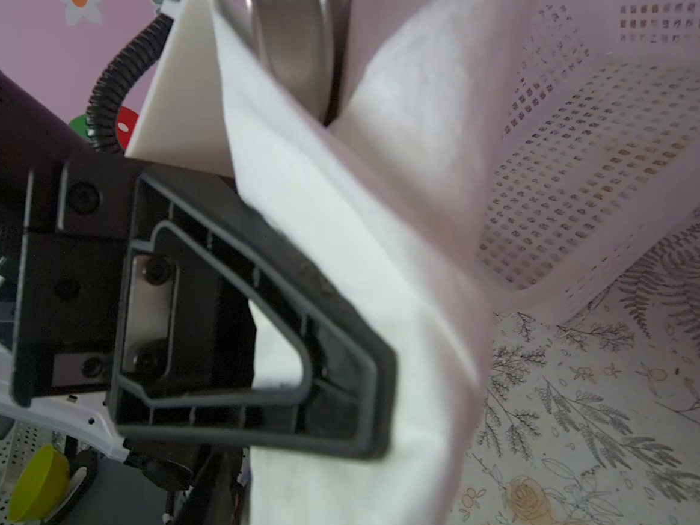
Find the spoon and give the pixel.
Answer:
(288, 7)

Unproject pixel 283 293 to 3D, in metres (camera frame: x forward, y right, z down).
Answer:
(0.068, -0.012, 0.005)

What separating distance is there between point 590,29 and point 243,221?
1.808ft

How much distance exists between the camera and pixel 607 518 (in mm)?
294

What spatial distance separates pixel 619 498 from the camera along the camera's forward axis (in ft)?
0.971

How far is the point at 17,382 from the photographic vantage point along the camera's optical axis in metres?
0.095

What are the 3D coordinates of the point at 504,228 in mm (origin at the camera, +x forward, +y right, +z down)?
(455, 157, -34)

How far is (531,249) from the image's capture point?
42.4 centimetres

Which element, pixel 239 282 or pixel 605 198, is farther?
pixel 605 198

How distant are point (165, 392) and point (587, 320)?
0.359 metres

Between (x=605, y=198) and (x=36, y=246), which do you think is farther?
(x=605, y=198)

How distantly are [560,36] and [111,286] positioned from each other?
0.541 metres

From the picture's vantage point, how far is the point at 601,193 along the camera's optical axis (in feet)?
1.365

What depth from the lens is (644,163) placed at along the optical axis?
1.344 ft

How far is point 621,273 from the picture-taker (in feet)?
1.216

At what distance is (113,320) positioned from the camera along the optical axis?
107 millimetres

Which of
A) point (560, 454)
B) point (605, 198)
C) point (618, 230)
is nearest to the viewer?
point (618, 230)

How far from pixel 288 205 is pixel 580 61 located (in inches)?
21.86
